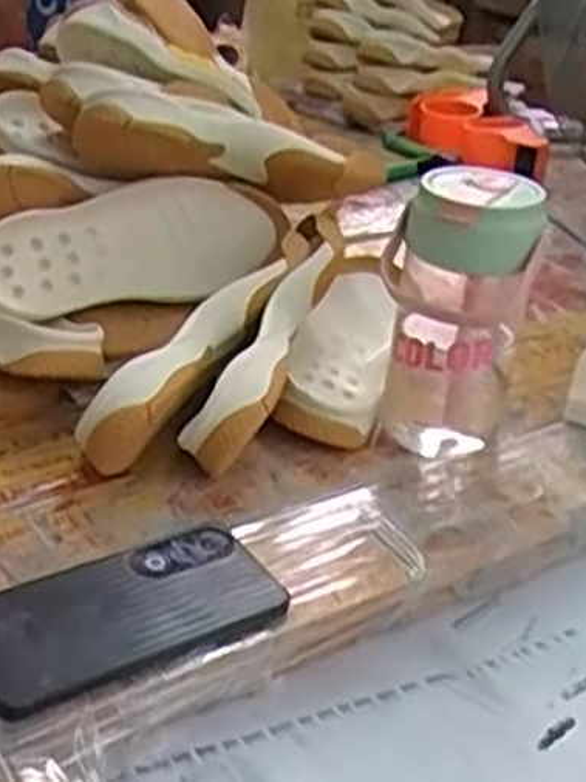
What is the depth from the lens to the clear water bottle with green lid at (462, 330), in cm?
71.0
